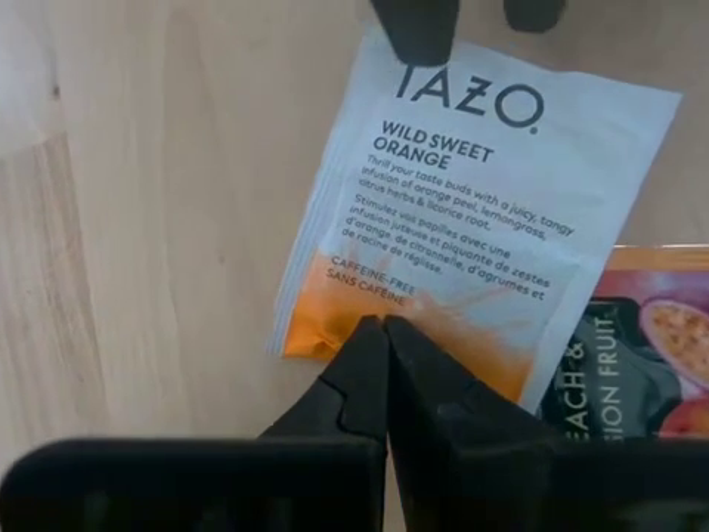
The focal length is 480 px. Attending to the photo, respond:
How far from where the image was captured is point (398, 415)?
88 millimetres

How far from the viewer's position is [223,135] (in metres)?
0.125

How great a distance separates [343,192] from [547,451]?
0.240 ft

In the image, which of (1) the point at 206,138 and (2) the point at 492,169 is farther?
(1) the point at 206,138

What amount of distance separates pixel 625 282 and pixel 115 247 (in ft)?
0.400

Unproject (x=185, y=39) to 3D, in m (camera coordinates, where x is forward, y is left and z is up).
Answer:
(0.133, 0.048, 0.064)

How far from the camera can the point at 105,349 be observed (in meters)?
0.121

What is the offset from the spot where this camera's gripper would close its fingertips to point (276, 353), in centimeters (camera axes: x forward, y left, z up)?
(0.3, 2.6, -0.3)

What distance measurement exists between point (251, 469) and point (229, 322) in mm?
84

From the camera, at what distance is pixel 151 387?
0.117 meters

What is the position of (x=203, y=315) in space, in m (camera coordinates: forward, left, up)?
(0.118, 0.037, -0.012)

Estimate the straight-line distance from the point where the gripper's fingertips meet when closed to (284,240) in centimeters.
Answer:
3.6

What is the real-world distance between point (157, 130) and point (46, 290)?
5.3 cm

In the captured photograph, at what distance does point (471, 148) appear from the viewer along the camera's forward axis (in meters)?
0.097

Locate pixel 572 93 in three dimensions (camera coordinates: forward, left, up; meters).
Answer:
(0.095, -0.043, 0.034)

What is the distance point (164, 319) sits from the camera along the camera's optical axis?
0.391 ft

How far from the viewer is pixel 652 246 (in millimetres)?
102

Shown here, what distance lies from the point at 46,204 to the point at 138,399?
62 millimetres

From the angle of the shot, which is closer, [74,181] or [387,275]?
[387,275]

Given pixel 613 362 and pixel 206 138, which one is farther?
pixel 206 138

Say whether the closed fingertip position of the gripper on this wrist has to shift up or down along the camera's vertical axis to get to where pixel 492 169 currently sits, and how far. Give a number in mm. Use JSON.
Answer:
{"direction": "up", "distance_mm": 37}

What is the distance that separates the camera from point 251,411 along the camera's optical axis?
11.1 centimetres

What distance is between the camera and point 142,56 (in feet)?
0.440

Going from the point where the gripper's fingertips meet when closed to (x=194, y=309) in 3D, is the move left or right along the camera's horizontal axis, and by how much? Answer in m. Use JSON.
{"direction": "left", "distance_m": 0.047}

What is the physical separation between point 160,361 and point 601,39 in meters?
0.130
